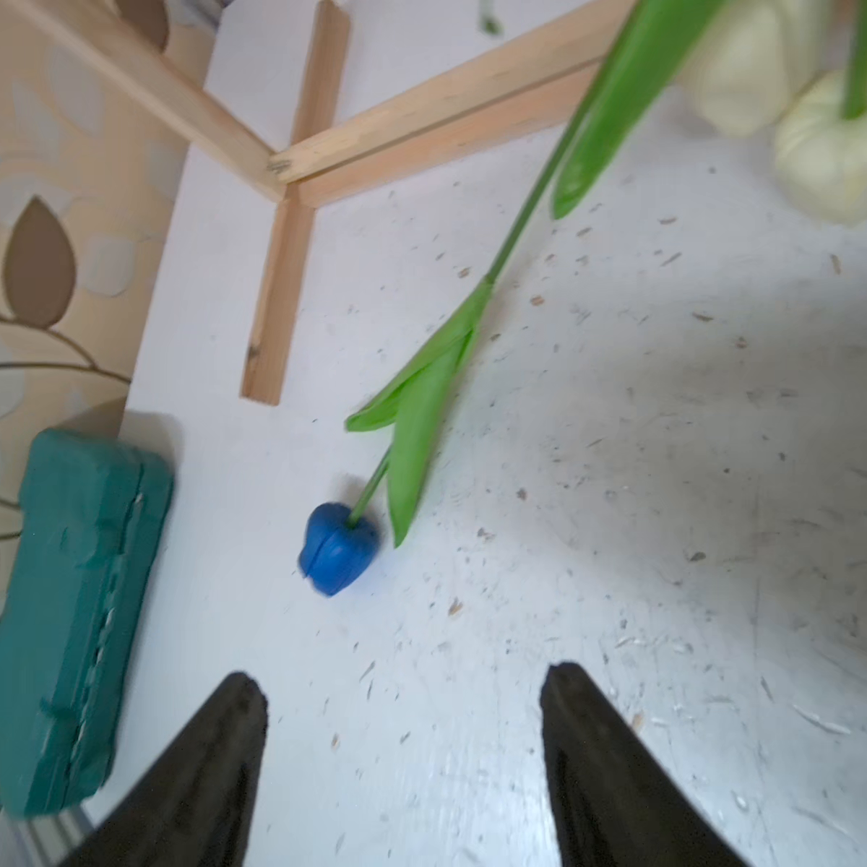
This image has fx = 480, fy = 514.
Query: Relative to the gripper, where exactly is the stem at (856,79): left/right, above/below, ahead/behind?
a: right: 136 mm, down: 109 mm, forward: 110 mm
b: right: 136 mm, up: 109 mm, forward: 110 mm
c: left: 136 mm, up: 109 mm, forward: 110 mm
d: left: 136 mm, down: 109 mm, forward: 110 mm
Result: b: right: 136 mm, up: 109 mm, forward: 110 mm
